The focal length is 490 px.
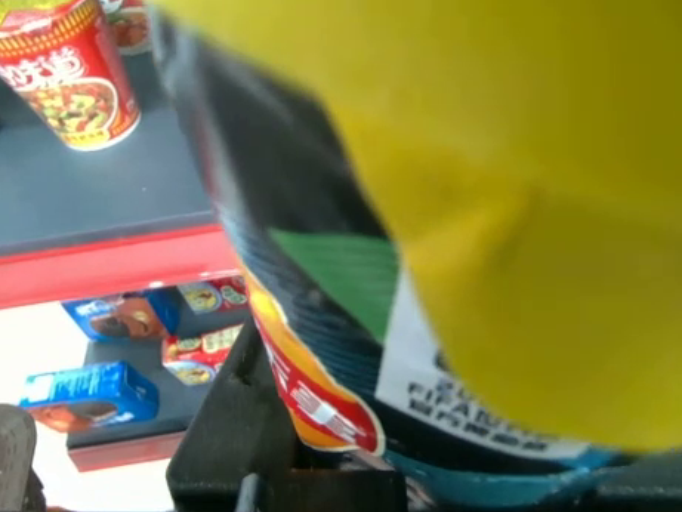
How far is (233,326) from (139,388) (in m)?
0.129

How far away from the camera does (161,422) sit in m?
0.579

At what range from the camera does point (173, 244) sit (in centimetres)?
31.6

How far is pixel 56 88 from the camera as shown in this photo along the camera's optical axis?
31.9 centimetres

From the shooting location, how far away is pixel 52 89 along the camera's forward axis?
319 millimetres

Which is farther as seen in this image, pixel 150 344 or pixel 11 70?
pixel 150 344

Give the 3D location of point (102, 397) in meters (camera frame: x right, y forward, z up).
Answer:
(-0.257, 0.530, -0.153)

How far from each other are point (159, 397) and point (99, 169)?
0.338 meters

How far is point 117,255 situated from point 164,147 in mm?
92

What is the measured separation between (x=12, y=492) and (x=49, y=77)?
0.253m

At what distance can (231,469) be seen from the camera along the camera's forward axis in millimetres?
67

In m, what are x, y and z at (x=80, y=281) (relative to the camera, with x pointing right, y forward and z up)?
(-0.170, 0.324, -0.017)

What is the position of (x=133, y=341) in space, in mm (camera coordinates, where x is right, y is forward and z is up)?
(-264, 629, -109)

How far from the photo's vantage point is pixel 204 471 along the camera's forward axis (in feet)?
0.221

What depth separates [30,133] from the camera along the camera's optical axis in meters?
0.381

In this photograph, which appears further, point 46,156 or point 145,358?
point 145,358

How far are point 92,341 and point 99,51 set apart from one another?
17.09 inches

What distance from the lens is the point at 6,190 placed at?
1.146ft

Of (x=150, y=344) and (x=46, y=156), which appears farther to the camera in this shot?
(x=150, y=344)

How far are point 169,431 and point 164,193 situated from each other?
1.165ft

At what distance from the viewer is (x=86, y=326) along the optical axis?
621 mm
